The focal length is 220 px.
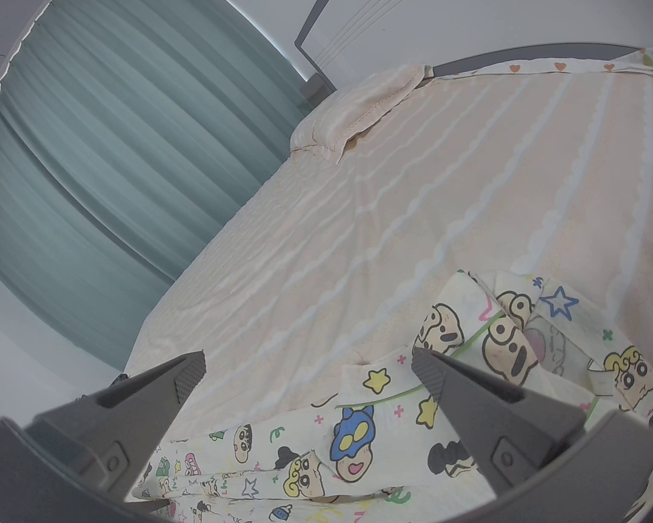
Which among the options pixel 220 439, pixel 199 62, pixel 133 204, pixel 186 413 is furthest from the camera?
pixel 133 204

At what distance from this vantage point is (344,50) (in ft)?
2.209

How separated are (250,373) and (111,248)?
1783mm

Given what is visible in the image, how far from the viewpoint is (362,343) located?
0.692 ft

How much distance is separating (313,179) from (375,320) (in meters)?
0.479

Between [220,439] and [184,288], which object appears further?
[184,288]

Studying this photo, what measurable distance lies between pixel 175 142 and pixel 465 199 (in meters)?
1.578

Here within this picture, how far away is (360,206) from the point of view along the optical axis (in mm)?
351

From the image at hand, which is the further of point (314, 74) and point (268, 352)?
point (314, 74)

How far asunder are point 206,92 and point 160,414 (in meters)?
1.631

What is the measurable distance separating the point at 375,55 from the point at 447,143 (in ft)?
2.016

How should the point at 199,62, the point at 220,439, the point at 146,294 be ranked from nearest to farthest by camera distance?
the point at 220,439
the point at 199,62
the point at 146,294

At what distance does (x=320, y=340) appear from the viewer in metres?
0.245

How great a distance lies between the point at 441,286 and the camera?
7.58 inches

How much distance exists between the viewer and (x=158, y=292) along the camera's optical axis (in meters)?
1.494

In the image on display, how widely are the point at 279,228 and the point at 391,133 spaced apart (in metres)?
0.352

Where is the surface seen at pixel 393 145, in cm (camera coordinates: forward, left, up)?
(41.4, -14.2, 23.6)

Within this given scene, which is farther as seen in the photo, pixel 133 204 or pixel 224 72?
pixel 133 204

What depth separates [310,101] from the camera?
122.1cm

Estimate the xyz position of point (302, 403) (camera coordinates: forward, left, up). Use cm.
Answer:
(20.6, 2.2, -14.7)

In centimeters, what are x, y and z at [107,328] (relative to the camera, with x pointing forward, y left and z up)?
(144.8, 204.3, -68.0)

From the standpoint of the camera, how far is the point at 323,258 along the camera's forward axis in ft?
1.098

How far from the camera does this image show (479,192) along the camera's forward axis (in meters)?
0.217
